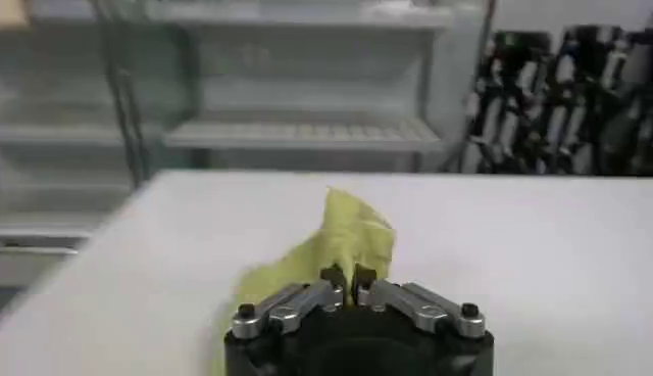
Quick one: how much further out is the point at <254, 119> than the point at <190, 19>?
approximately 0.30 m
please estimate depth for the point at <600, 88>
approximately 1.27 m
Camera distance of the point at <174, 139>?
approximately 1.07 m
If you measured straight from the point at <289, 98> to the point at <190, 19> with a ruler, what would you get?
approximately 0.51 m
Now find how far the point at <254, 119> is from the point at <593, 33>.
approximately 1.20 m
